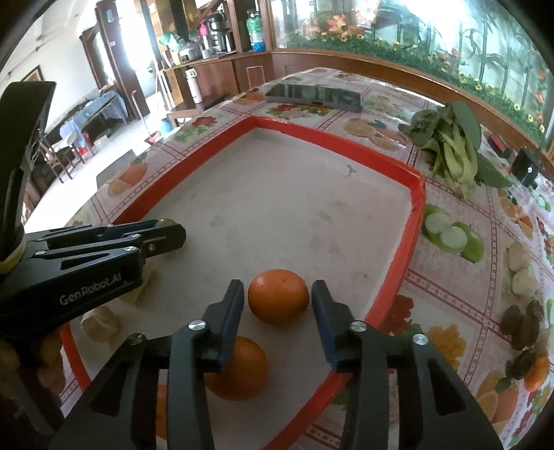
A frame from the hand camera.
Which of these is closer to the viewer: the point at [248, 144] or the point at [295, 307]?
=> The point at [295, 307]
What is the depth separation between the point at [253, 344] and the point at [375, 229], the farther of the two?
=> 5.7 cm
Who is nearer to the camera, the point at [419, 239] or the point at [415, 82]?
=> The point at [419, 239]
